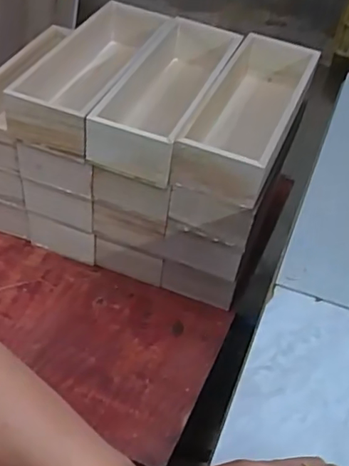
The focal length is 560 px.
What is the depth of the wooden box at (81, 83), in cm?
73.3
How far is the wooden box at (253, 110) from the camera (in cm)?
69.3
